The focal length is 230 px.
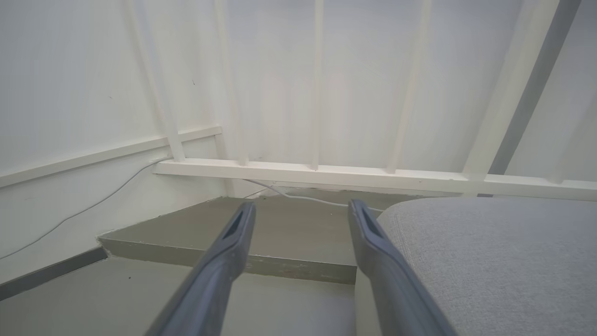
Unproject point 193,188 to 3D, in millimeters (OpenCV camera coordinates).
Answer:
(-371, 4, 819)

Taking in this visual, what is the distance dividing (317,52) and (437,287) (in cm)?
47.3

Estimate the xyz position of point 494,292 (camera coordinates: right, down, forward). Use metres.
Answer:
(0.190, 0.101, 0.213)

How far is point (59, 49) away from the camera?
47.4 centimetres

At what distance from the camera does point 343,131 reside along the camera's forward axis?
33.69 inches

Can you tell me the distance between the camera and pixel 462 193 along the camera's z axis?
2.007ft

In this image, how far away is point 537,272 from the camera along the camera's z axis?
21.9 cm

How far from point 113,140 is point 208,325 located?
74.8cm

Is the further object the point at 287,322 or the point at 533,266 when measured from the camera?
the point at 287,322

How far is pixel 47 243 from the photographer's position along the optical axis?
24.08 inches

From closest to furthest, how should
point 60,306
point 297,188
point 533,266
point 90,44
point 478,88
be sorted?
point 533,266 < point 90,44 < point 60,306 < point 478,88 < point 297,188

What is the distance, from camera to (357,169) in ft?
2.064

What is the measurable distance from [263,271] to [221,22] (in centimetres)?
61.9

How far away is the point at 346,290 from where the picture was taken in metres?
0.620

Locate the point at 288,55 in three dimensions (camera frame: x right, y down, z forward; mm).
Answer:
(-31, -434, 748)

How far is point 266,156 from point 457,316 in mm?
831

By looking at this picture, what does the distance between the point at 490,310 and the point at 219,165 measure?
0.637m

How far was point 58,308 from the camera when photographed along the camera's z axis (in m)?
0.578

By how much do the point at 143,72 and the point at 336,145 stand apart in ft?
2.127

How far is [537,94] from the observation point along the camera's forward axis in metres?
0.595

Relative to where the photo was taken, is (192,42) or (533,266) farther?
(192,42)

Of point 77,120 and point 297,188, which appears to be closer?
point 77,120

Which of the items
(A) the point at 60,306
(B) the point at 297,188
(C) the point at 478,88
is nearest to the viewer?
(A) the point at 60,306
